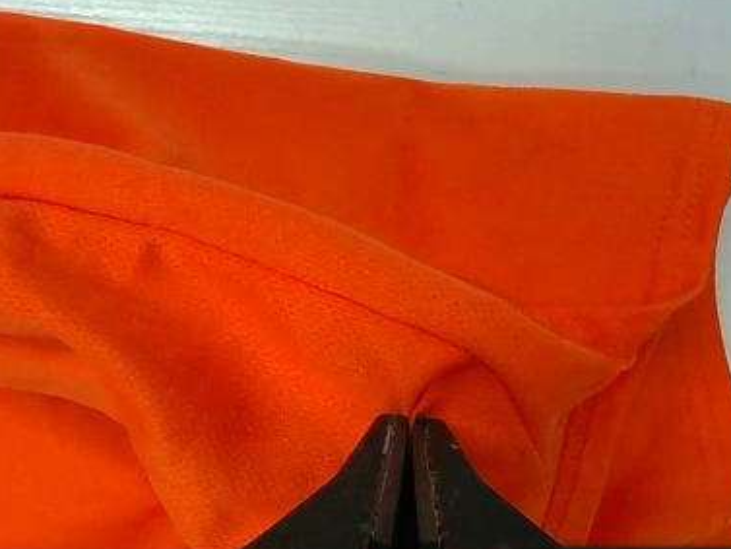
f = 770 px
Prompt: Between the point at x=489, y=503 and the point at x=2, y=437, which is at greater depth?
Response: The point at x=2, y=437

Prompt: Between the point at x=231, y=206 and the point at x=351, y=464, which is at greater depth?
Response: The point at x=231, y=206

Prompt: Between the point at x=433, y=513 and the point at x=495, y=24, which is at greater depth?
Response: The point at x=495, y=24

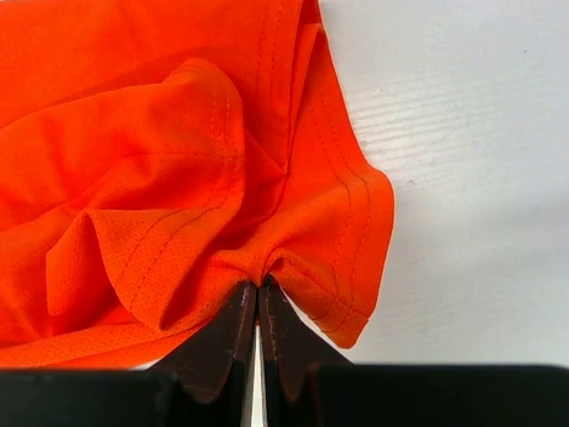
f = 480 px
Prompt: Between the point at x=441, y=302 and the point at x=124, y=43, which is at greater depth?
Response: The point at x=441, y=302

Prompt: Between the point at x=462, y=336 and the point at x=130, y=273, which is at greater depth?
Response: The point at x=462, y=336

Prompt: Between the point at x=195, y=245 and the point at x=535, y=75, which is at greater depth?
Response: The point at x=535, y=75

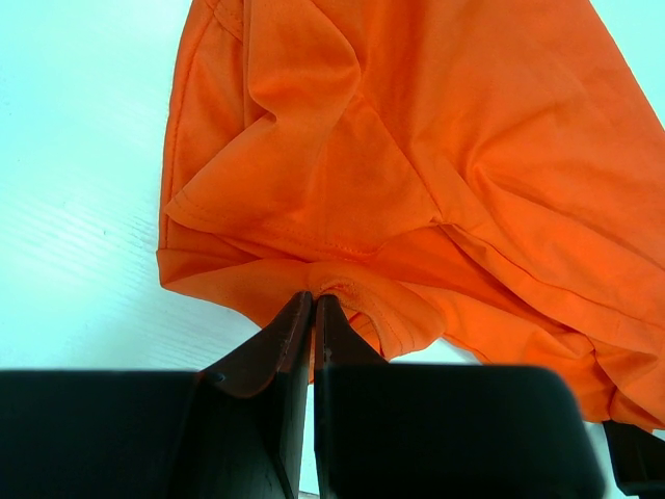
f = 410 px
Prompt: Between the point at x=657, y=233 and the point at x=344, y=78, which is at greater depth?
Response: The point at x=657, y=233

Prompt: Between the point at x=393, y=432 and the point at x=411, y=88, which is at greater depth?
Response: The point at x=411, y=88

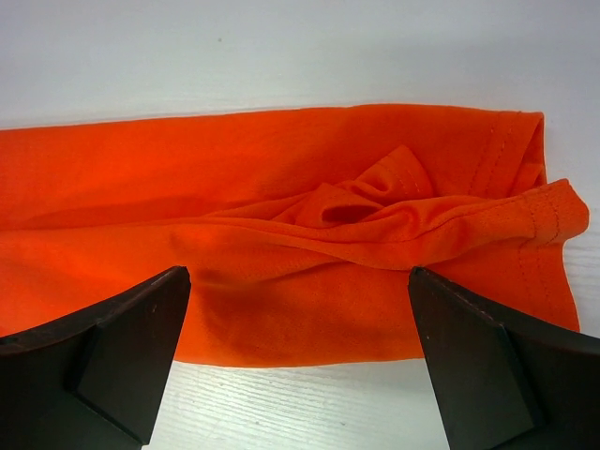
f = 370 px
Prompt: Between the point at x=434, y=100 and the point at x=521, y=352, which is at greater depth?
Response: The point at x=434, y=100

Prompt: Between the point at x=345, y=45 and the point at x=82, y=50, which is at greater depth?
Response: The point at x=82, y=50

